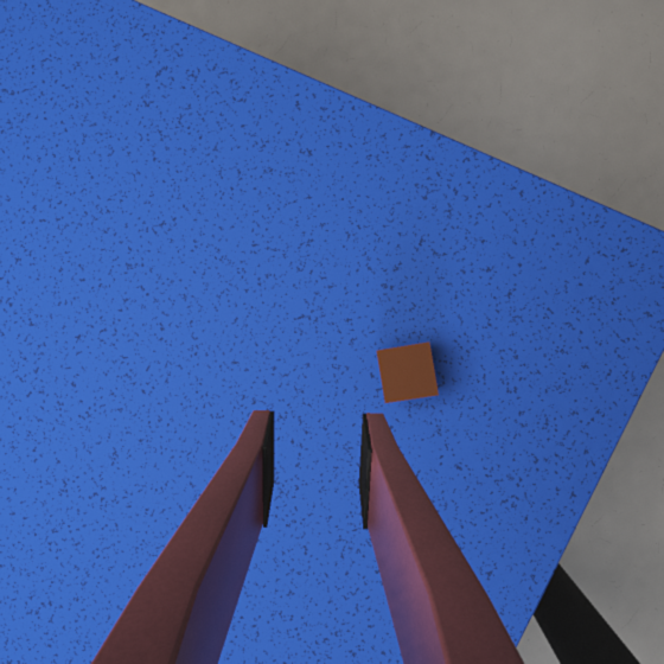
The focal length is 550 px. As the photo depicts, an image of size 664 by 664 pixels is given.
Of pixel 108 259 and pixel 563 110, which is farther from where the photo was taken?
pixel 563 110

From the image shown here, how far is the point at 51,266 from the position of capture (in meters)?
0.520

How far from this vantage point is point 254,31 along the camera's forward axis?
124.1 cm

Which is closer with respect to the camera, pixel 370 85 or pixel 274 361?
pixel 274 361

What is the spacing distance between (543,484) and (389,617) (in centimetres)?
17.7

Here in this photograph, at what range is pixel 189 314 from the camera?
1.658 ft

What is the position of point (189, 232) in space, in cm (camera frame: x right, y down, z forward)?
(-13.3, -9.2, 50.8)

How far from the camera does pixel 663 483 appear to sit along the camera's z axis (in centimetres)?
112.2

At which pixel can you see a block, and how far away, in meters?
(407,372), 0.441 meters

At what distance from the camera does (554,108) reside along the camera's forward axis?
1170 mm

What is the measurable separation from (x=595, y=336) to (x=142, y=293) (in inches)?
16.02

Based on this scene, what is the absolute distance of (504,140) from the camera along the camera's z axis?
1178 mm

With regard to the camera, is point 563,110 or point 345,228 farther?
point 563,110

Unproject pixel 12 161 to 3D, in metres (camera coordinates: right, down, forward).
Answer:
(-0.309, -0.164, 0.528)

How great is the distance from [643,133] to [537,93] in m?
0.234

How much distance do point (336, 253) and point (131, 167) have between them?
21.2cm

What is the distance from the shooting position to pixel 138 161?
1.691 feet

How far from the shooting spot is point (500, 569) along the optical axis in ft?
1.543
